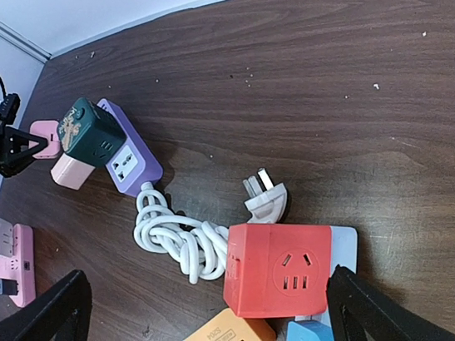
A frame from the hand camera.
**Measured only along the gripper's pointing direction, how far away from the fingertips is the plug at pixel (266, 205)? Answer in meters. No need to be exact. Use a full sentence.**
In the pointing direction, the distance still to close between the jaws and the plug at pixel (266, 205) is 0.11 m.

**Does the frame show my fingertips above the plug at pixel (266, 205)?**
No.

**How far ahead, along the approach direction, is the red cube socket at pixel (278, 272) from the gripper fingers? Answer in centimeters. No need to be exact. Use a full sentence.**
For the fingertips to be even with the red cube socket at pixel (278, 272), the arm must advance 4 cm.

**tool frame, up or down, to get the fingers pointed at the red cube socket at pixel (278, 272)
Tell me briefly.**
Go down.

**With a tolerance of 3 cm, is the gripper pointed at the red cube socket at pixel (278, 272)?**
No

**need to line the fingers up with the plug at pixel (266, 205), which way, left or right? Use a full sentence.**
From the hand's current position, the plug at pixel (266, 205) is to the right.

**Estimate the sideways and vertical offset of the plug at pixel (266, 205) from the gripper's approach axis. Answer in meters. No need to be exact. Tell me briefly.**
Move 0.05 m right and 0.04 m down.

